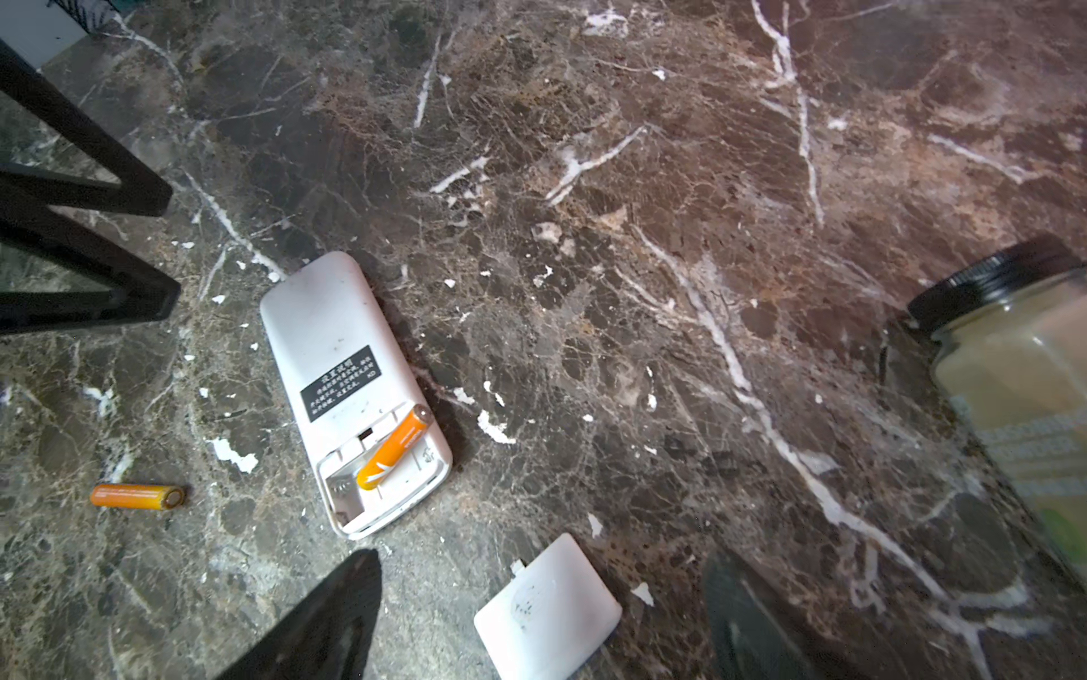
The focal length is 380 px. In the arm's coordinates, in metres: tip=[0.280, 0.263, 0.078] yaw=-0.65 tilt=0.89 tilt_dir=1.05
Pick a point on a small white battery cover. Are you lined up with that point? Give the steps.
Small white battery cover: pixel (552, 615)
Where the gripper would land if lowered straight down: (559, 555)
Error right in the picture: about -0.003 m
Error up in the picture: about -0.019 m
Picture right, in the arm's axes = (cos(yaw), sin(yaw)) = (cos(-0.65), sin(-0.65)) = (0.796, -0.605)
Picture up, in the arm's axes = (-sin(yaw), cos(yaw)) = (0.605, 0.796)
Move = error right * picture right + error up * picture up = -0.003 * (0.796, -0.605) + (-0.019) * (0.605, 0.796) = (-0.014, -0.013) m
New position = tip + move = (0.280, 0.263) + (-0.014, -0.013) = (0.266, 0.250) m
Length of the move = sqrt((-0.014)^2 + (-0.013)^2) = 0.019 m
Lined up (within 0.02 m)? 0.019 < 0.02, so yes
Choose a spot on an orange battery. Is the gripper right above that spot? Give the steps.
Orange battery: pixel (416, 421)
Where the gripper would land if lowered straight down: (559, 555)
Error right in the picture: about -0.056 m
Error up in the picture: about 0.048 m
Picture right, in the arm's axes = (cos(yaw), sin(yaw)) = (cos(-0.65), sin(-0.65)) = (0.796, -0.605)
Picture up, in the arm's axes = (-sin(yaw), cos(yaw)) = (0.605, 0.796)
Move = error right * picture right + error up * picture up = -0.056 * (0.796, -0.605) + 0.048 * (0.605, 0.796) = (-0.016, 0.072) m
New position = tip + move = (0.280, 0.263) + (-0.016, 0.072) = (0.264, 0.335) m
Length of the move = sqrt((-0.016)^2 + 0.072^2) = 0.074 m
Lined up (within 0.02 m)? 0.074 >= 0.02, so no
